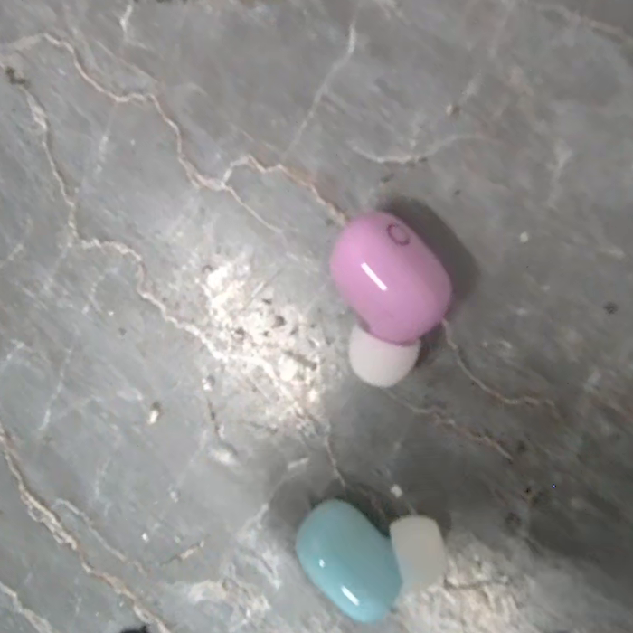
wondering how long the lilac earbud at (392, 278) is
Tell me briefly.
Best guess, 2.5 centimeters.
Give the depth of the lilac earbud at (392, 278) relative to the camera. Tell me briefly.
Its depth is about 9.5 centimeters.
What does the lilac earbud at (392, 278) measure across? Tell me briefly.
1.7 centimeters or so.
